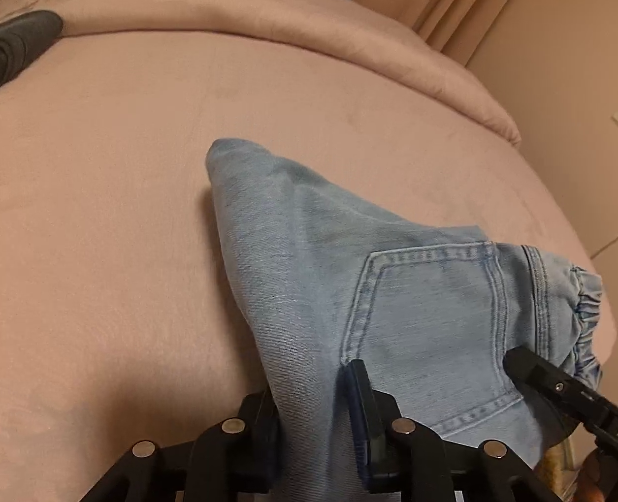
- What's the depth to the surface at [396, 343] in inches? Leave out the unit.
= 5.1
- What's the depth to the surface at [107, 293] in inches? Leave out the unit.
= 5.5
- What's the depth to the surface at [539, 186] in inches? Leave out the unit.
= 24.8
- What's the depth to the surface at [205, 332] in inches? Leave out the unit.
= 5.8
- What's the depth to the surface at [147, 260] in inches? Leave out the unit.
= 6.3
